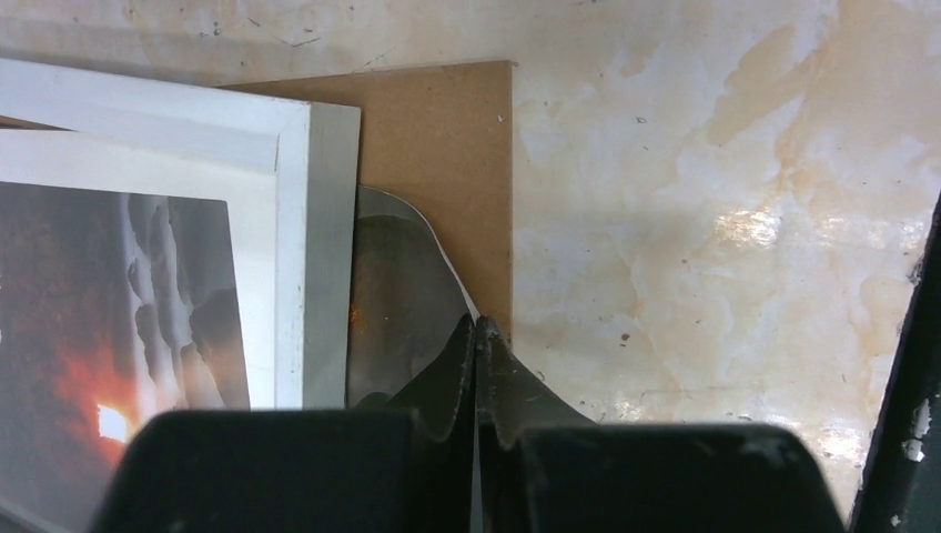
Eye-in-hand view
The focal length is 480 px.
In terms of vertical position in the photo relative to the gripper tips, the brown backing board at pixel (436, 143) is further up.
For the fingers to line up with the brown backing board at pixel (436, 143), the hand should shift 1.3 cm left.
